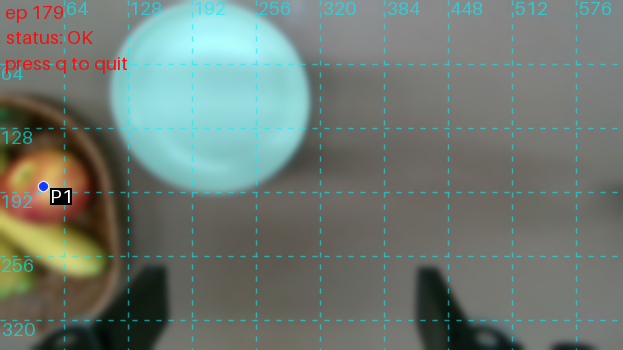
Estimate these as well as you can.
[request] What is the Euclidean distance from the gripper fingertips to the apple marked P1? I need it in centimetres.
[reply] 34.0
